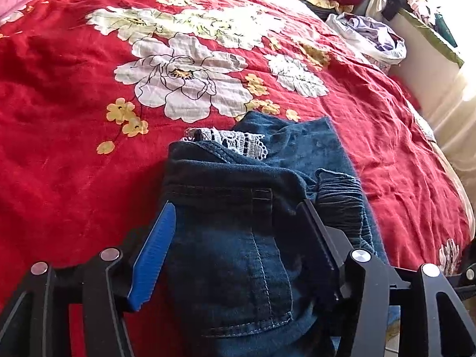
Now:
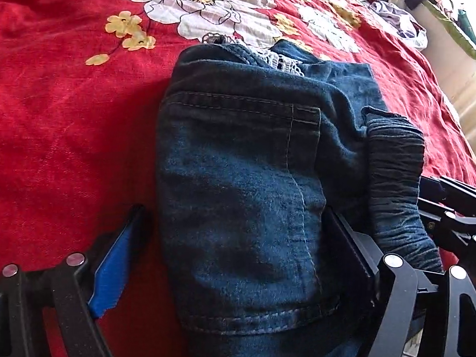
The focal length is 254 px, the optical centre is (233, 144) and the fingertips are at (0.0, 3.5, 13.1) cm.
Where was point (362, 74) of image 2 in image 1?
[320, 129]
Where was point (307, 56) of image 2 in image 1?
[272, 120]
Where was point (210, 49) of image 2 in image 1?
[190, 147]
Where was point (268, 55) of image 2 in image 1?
[236, 137]
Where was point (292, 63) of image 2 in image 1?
[255, 140]
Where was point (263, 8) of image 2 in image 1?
[236, 71]
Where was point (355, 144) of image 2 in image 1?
[307, 208]
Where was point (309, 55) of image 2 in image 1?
[274, 119]
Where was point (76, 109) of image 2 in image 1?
[98, 195]
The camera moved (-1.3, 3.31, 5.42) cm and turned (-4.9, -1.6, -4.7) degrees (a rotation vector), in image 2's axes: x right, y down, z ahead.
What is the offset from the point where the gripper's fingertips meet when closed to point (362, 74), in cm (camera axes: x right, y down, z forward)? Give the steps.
Match in image 1: (320, 129)
Lens distortion: too large to triangulate
Depth ~ 19.8 cm
Right of the camera ~ 11.3 cm
Down from the camera ~ -6.2 cm
From the fingertips = (right, down, depth) - fingertips = (11.3, -6.2, 19.8) - (0.0, 3.5, 13.1) = (11.3, -9.7, 6.7) cm
Between the fingers? no
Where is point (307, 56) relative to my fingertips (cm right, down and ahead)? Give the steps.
Match in image 1: (272, 120)
Lens distortion: too large to triangulate
Depth ~ 20.1 cm
Right of the camera ~ 6.3 cm
Down from the camera ~ -7.5 cm
From the fingertips = (right, down, depth) - fingertips = (6.3, -7.5, 20.1) - (0.0, 3.5, 13.1) = (6.3, -11.0, 7.0) cm
Between the fingers? no
